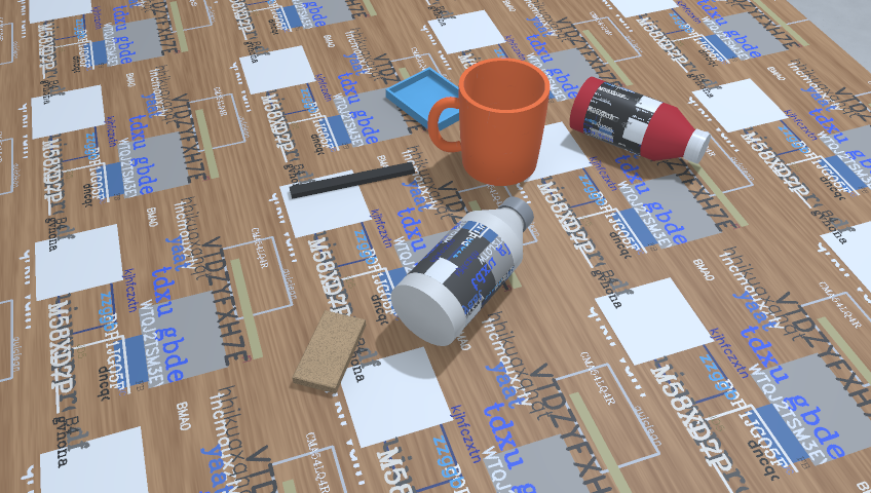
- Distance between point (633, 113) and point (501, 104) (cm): 12
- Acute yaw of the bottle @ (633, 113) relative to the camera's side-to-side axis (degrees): 34
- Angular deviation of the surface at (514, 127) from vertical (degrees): 1
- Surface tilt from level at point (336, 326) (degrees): 0
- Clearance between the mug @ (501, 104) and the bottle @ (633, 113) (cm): 4
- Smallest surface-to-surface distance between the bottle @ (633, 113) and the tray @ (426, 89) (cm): 10
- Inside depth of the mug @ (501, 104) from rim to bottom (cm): 8
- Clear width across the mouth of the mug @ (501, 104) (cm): 7
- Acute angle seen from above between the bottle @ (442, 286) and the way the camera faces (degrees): 36
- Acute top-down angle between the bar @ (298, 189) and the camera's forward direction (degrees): 74
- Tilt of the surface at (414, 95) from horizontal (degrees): 0
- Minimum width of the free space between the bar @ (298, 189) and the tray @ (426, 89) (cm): 5
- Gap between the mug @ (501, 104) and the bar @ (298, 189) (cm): 3
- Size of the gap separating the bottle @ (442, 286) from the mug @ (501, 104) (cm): 5
